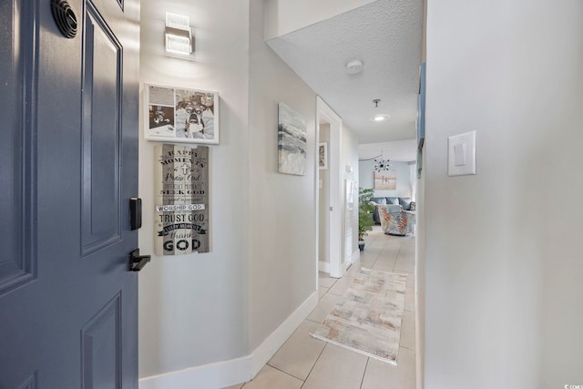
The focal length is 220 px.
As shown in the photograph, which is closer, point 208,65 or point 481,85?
point 481,85

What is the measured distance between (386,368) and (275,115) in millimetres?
1953

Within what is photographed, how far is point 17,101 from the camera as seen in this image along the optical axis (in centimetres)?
37

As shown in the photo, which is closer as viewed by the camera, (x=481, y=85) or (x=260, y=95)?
(x=481, y=85)

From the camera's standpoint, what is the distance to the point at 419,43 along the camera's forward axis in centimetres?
151

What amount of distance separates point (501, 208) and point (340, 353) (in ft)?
5.19

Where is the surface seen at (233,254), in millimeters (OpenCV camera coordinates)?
(-357, 371, 1350)

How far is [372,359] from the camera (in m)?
1.58

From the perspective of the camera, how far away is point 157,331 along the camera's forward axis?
1.22 meters

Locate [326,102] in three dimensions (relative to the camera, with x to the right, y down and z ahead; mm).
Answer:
(411, -1079, 2562)

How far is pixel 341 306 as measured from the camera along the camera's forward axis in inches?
90.9

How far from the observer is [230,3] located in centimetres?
132

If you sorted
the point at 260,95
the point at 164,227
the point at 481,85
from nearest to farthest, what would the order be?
the point at 481,85 → the point at 164,227 → the point at 260,95

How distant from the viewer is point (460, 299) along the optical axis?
66cm

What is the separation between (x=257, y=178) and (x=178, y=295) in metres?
0.83

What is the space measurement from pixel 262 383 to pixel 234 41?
6.89 ft

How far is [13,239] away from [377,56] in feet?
6.70

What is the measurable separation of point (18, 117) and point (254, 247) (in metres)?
1.18

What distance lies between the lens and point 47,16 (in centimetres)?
43

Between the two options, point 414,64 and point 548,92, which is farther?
point 414,64

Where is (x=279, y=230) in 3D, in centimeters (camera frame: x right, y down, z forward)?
(-10, 28, 169)

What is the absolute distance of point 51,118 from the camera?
0.44m

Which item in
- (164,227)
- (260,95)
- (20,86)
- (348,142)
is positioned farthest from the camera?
(348,142)
